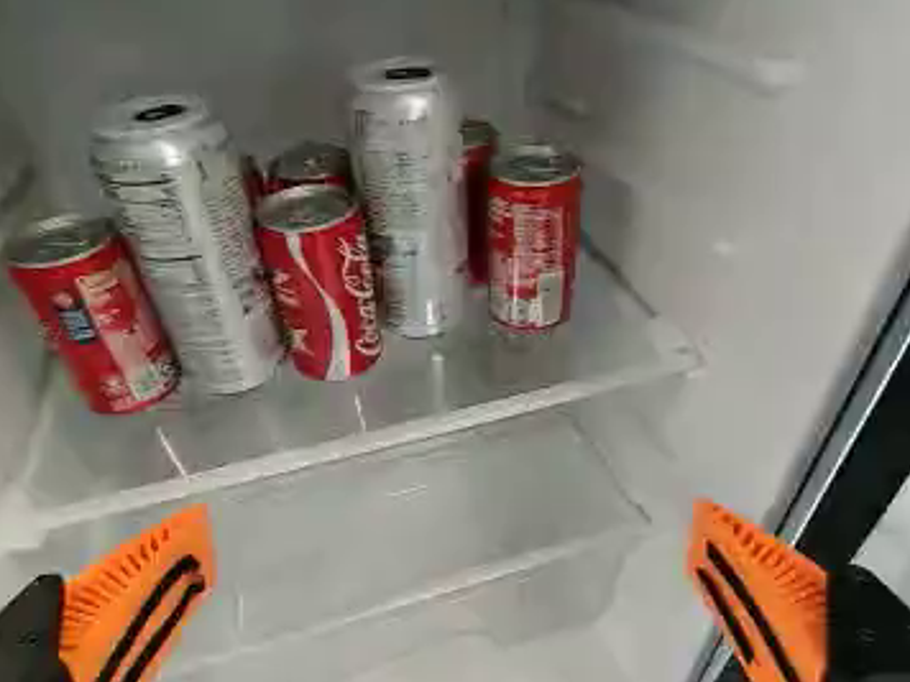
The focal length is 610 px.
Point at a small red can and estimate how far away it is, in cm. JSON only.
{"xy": [310, 226], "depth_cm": 31.3}
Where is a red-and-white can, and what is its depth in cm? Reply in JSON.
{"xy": [532, 180], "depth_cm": 34.5}
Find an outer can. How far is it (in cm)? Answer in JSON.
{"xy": [72, 272], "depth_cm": 30.0}
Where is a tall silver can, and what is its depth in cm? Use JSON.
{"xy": [407, 116], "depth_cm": 31.6}
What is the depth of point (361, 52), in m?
0.47
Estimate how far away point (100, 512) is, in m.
0.31
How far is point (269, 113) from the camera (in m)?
0.48
